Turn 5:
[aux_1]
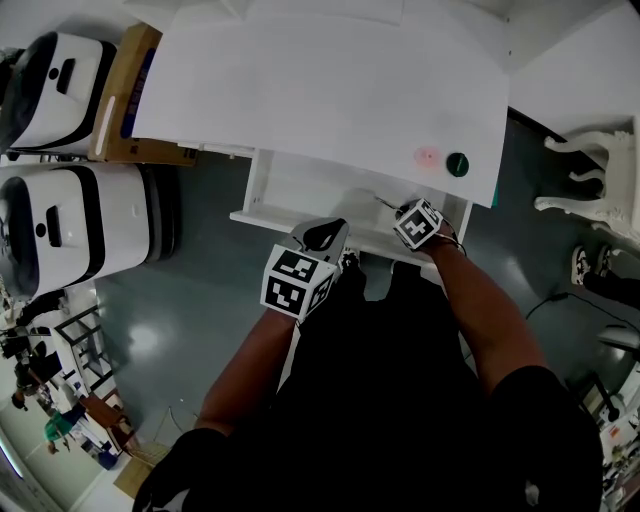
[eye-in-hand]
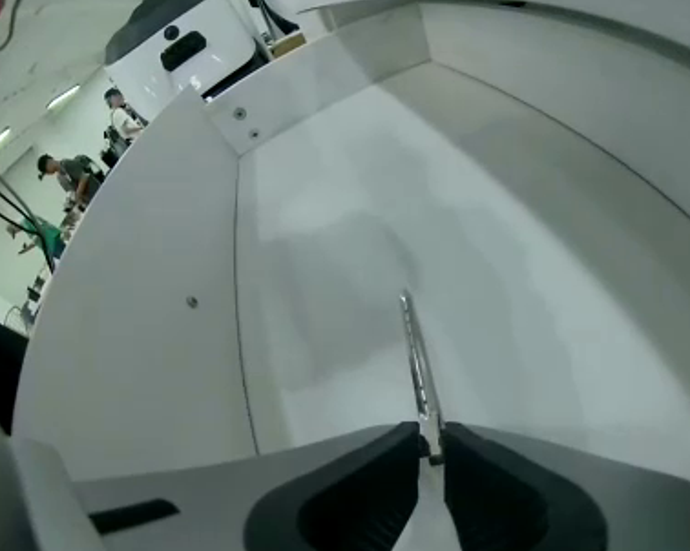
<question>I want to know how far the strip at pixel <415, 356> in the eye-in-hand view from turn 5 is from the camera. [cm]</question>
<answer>12.7 cm</answer>
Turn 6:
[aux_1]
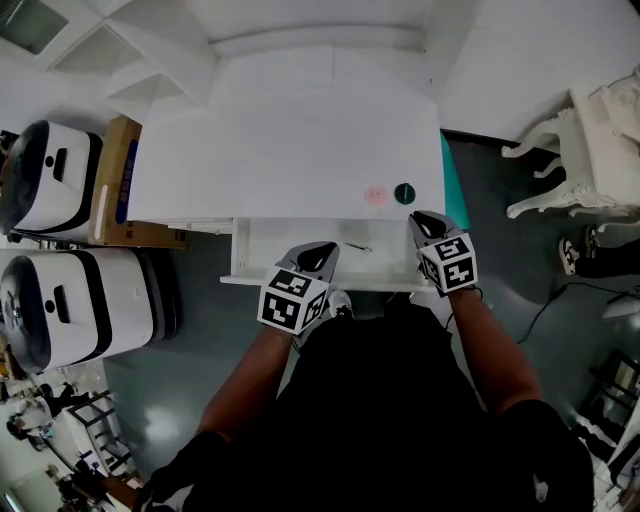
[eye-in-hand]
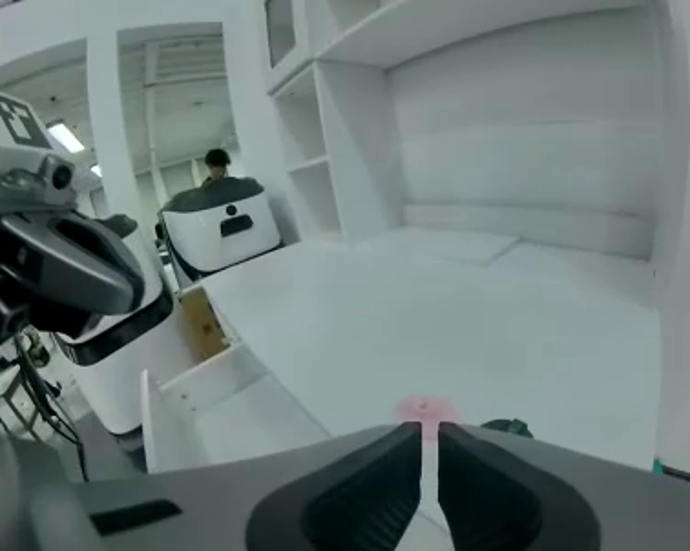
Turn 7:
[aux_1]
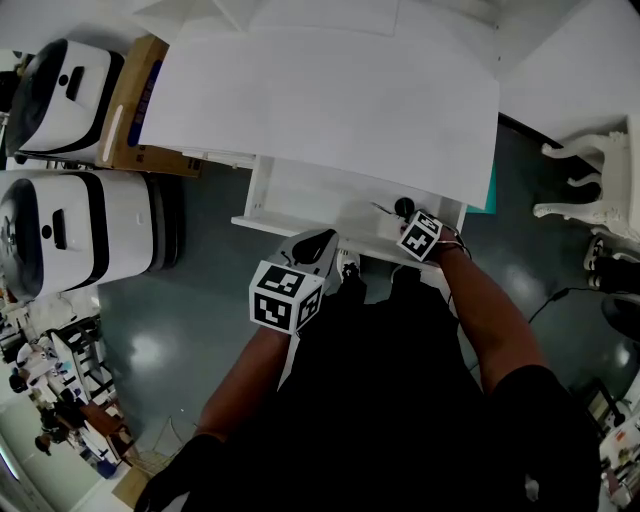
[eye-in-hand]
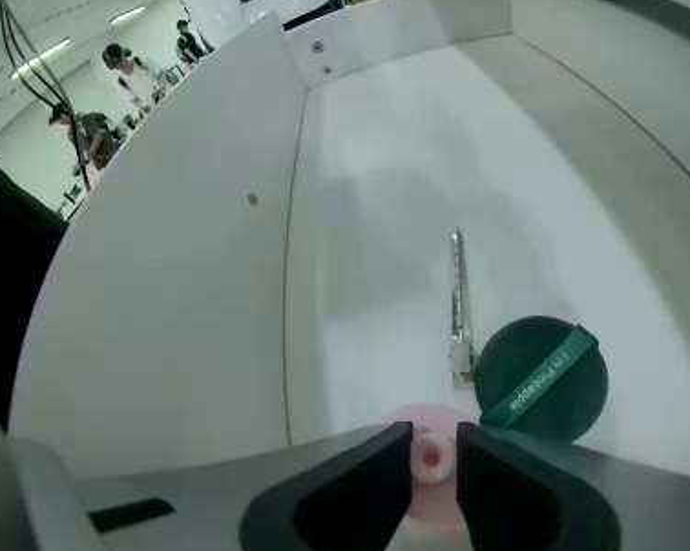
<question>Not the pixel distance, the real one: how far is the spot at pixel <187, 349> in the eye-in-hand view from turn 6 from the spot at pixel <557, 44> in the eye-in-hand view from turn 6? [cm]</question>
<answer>169.5 cm</answer>
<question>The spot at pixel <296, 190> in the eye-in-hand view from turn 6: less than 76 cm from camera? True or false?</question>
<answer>False</answer>
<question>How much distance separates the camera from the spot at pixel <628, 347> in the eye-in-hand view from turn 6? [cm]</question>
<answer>19.1 cm</answer>
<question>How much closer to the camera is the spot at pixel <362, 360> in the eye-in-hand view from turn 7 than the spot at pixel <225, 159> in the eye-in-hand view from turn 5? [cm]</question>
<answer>18.2 cm</answer>
